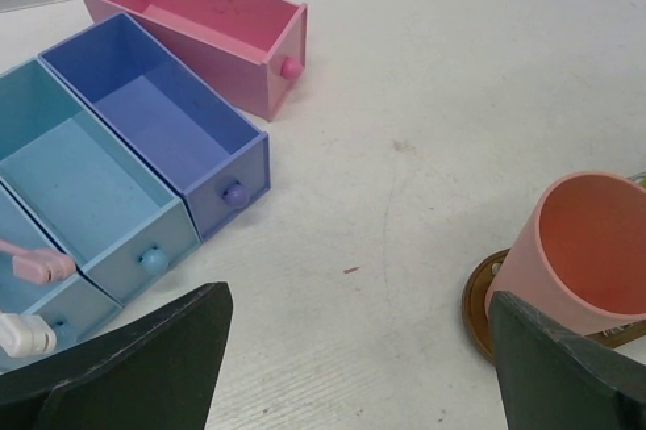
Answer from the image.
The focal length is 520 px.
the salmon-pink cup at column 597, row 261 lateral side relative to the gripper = right
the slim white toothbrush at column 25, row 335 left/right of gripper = left
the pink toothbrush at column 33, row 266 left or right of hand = left
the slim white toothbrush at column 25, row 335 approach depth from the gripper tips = 50 mm
